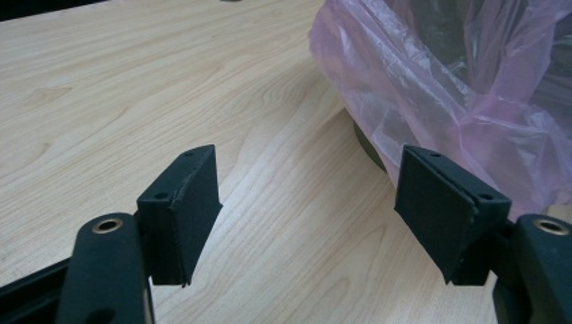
**is the camera less than 100 mm away from pixel (150, 186)
(a) Yes
(b) No**
a

**Can you tell how far pixel (70, 172) is from the camera?
(a) 205 mm
(b) 144 mm
(c) 101 mm
(d) 291 mm**
a

**What margin of depth does pixel (38, 89) have over pixel (386, 182)?
(a) 36 mm
(b) 18 mm**
a

**Tell me the distance from the viewpoint to pixel (292, 267).
(a) 322 mm
(b) 174 mm**
b

**Judge whether pixel (424, 166) lies more than 60 mm away from the camera.
(a) Yes
(b) No**
a

**Quick check: how far is pixel (150, 186) from pixel (386, 182)?
(a) 189 mm
(b) 90 mm**
a

**What's the distance between pixel (292, 267) and pixel (424, 166)?
(a) 111 mm
(b) 54 mm**
a

